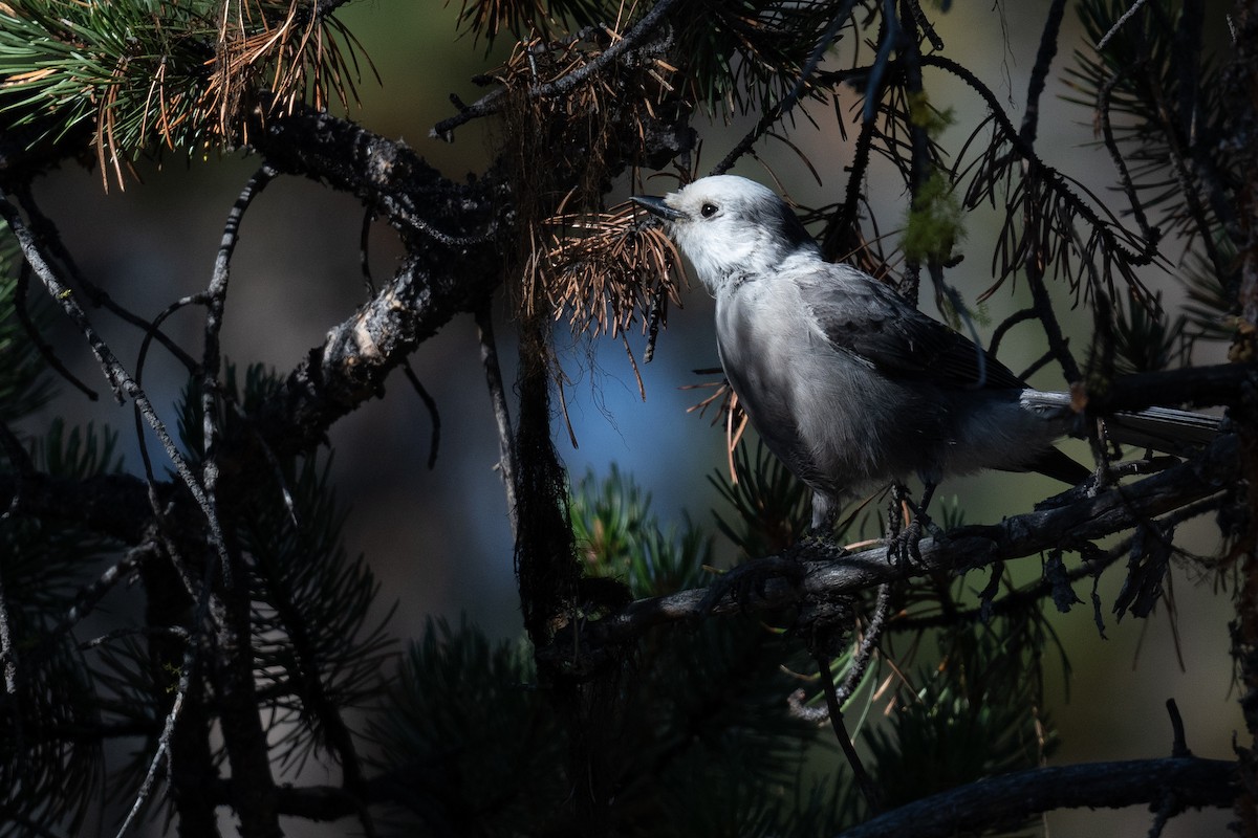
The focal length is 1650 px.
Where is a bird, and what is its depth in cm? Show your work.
Location: (858, 360)
Edges: (636, 200), (1080, 481)
Apparent size = √((1080 - 636)² + (481 - 200)²) = 525 px
Actual size ≈ 24.4 cm
Distance = focal length × actual size / apparent size = 1650 × 24.4 / 525 = 76.7 cm
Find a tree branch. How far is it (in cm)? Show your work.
Location: (935, 555)
Edges: (537, 651), (1237, 475)
Apparent size = √((1237 - 537)² + (651 - 475)²) = 722 px
Actual size ≈ 27.1 cm
Distance = focal length × actual size / apparent size = 1650 × 27.1 / 722 = 61.9 cm
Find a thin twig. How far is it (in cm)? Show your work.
Location: (213, 345)
Edges: (224, 581), (265, 163)
Apparent size = √((265 - 224)² + (581 - 163)²) = 420 px
Actual size ≈ 17.6 cm
Distance = focal length × actual size / apparent size = 1650 × 17.6 / 420 = 69.1 cm
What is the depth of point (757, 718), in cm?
81.2
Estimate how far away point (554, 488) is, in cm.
67.4
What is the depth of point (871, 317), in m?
0.764
